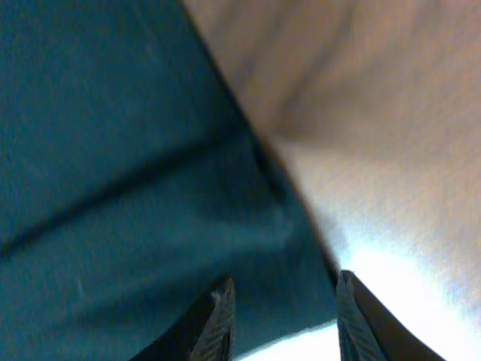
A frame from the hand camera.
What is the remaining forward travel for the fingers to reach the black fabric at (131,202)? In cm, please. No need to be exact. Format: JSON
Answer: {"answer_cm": 6}
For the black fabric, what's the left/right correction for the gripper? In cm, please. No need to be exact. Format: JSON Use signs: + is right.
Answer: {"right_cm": -7}
